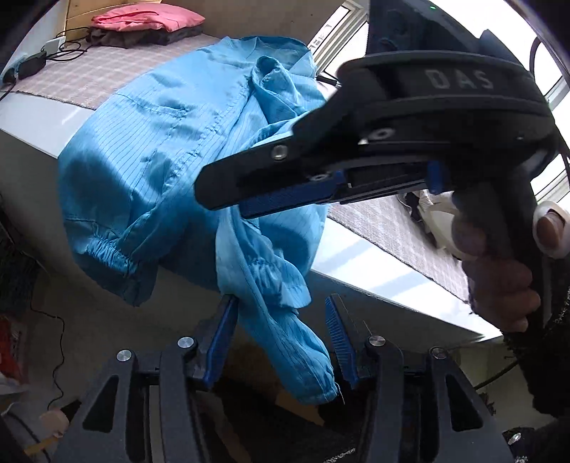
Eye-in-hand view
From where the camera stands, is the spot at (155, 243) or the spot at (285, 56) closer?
The spot at (155, 243) is closer.

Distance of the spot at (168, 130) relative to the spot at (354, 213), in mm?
Straight line: 239mm.

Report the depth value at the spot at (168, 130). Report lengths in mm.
I'd say 159mm.

